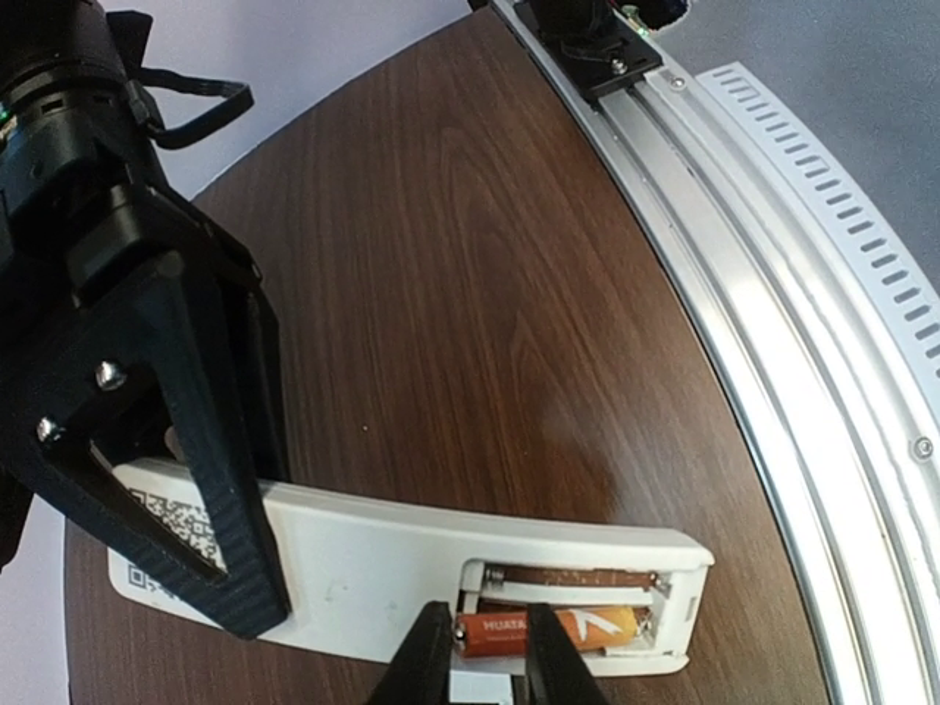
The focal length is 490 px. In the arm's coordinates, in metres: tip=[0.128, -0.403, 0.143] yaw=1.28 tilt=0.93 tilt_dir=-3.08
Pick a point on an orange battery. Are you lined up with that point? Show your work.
Orange battery: at (595, 627)
Where the gripper would land if lowered straight down: (493, 622)
Gap right in the picture: about 0.018 m
Gap up in the picture: about -0.003 m
Picture right, in the arm's axes = (cos(yaw), sin(yaw)) = (cos(1.28), sin(1.28)) = (0.287, 0.958)
Picture up, in the arm's axes = (-sin(yaw), cos(yaw)) = (-0.958, 0.287)
Move = gap right * picture right + gap up * picture up = 0.018 * (0.287, 0.958) + (-0.003) * (-0.958, 0.287) = (0.008, 0.016) m
Goal = tip + move = (0.128, -0.403) + (0.008, 0.016) = (0.136, -0.387) m
Distance to move = sqrt(0.008^2 + 0.016^2) = 0.018 m
Lined up (within 0.02 m)? 0.018 < 0.02, so yes
